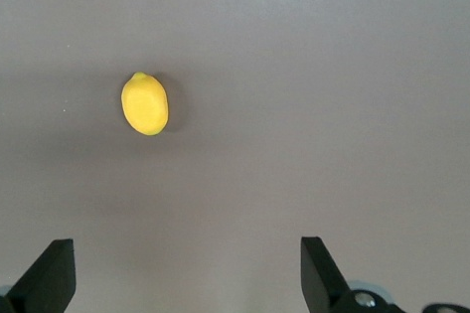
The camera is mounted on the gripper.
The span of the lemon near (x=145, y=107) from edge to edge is 6.1 centimeters.
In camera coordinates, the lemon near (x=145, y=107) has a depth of 52.4 centimeters.
